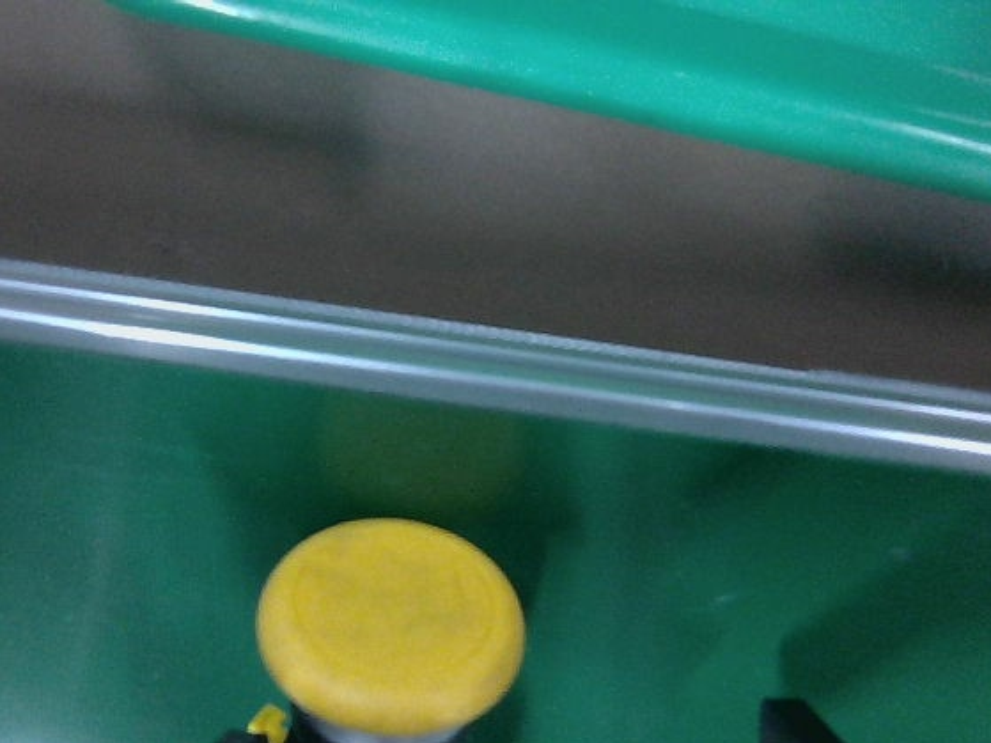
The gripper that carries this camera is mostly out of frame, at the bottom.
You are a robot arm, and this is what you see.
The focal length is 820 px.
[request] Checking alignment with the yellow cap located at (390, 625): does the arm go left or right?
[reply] The answer is left.
